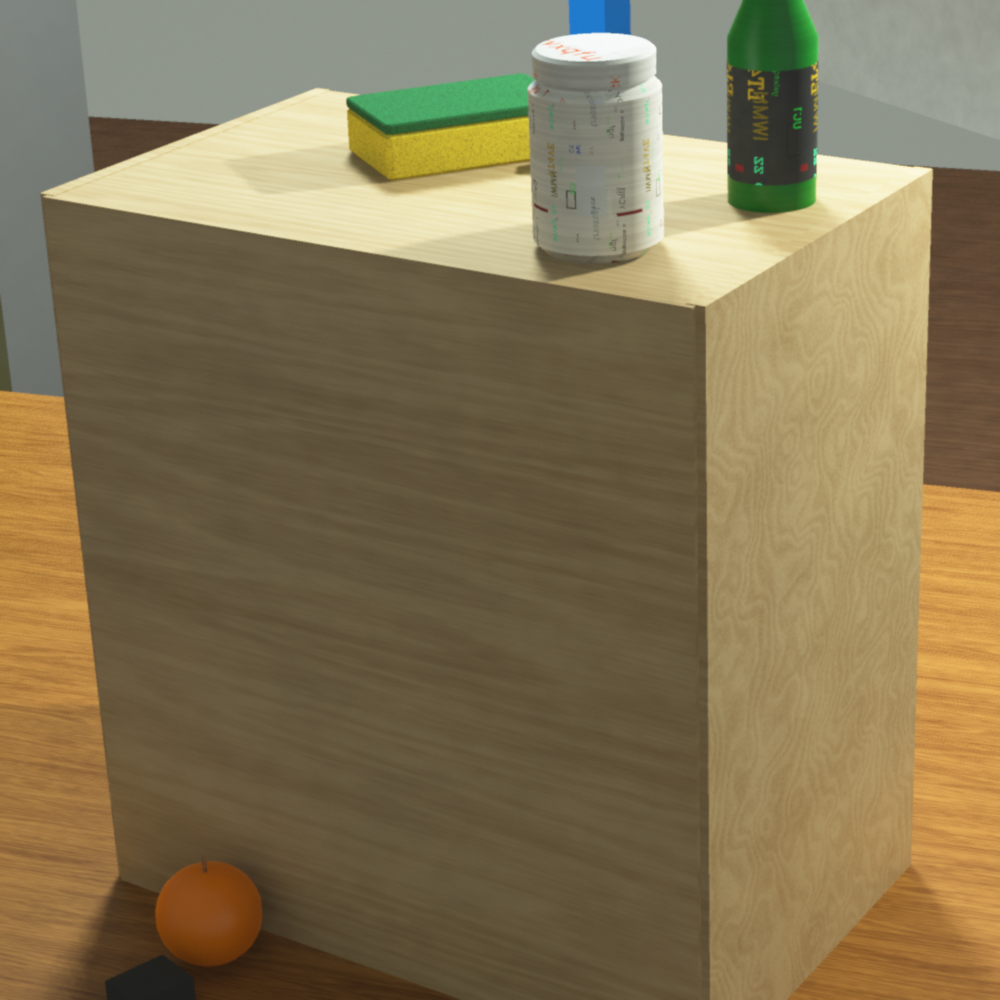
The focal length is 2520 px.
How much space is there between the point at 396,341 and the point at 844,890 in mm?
441

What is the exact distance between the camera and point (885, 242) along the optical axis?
4.438 ft

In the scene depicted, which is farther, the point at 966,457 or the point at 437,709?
the point at 966,457

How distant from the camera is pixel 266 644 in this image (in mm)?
1435

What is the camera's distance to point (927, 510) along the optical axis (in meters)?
2.056

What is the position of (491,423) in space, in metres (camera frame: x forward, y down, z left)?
(1.286, -0.039, 0.004)

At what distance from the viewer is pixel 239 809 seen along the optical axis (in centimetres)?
149.8

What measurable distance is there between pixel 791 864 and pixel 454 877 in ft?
0.619

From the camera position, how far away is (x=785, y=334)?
4.170 ft

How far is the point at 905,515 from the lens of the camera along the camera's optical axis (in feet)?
4.754

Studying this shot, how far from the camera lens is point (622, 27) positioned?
4699 mm

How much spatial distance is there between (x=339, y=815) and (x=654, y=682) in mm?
254

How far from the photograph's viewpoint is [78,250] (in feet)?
4.612

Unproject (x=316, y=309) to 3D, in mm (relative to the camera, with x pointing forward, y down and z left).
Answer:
(1324, -100, 96)

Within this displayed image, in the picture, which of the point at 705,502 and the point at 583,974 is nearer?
the point at 705,502

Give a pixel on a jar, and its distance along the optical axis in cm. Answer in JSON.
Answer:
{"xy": [596, 148], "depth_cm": 123.0}

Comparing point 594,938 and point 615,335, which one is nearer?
point 615,335

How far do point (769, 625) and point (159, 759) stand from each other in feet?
1.348
